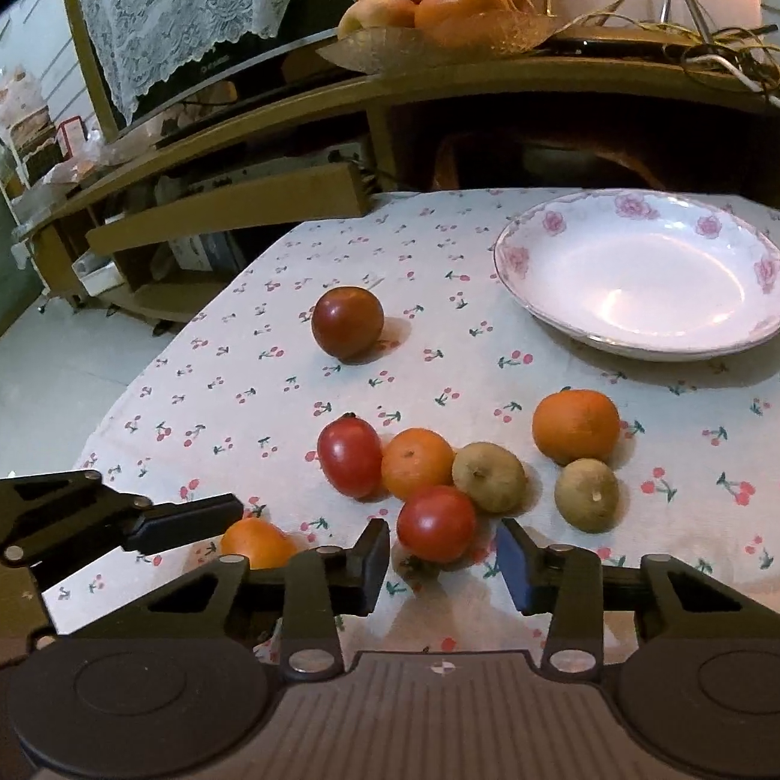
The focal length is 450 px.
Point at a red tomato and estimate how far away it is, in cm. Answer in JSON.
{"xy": [436, 523], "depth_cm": 15.6}
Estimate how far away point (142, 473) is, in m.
0.224
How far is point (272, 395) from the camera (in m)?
0.250
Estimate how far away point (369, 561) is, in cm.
10.7
